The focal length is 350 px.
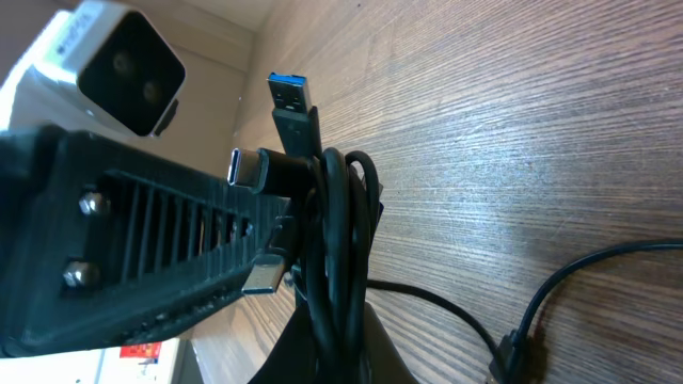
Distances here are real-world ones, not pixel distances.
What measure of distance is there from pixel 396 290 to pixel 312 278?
6.10 inches

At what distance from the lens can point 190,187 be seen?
110 mm

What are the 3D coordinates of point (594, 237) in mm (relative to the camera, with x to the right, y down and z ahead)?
(100, 18, 134)

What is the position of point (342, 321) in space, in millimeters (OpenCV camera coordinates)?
(1, 30, 80)

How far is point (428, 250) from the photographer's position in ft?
0.688

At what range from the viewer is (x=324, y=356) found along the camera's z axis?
7.6 centimetres

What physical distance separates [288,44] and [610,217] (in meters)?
0.556

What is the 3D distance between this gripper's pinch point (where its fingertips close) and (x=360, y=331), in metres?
0.021

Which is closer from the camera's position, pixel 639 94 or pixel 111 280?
pixel 111 280

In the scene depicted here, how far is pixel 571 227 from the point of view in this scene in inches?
5.57

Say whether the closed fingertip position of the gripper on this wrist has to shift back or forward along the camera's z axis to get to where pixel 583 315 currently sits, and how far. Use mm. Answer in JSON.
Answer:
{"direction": "forward", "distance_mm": 37}

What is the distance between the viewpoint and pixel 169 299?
99 millimetres

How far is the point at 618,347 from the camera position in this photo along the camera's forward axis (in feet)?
0.396

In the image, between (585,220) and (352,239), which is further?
(585,220)

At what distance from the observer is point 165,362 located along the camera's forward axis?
214.3cm

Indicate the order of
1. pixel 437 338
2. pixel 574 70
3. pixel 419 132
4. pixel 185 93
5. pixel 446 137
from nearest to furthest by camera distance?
1. pixel 574 70
2. pixel 437 338
3. pixel 446 137
4. pixel 419 132
5. pixel 185 93

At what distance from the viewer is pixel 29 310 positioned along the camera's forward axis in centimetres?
8.8

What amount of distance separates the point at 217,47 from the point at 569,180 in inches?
34.35

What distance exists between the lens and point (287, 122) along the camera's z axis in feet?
0.374

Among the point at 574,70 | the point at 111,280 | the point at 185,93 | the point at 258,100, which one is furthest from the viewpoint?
the point at 185,93

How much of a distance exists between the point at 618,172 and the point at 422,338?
12.9 centimetres

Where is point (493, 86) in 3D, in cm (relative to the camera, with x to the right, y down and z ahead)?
(8.6, -5.8, 19.1)

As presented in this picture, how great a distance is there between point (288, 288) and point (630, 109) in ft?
1.079

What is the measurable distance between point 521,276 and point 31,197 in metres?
0.183

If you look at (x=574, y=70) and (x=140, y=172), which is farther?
(x=574, y=70)

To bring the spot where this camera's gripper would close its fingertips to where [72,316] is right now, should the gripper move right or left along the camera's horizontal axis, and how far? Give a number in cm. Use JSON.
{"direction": "left", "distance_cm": 7.0}

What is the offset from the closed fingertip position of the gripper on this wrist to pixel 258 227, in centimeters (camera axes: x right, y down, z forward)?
(-2.5, -2.3, 1.4)
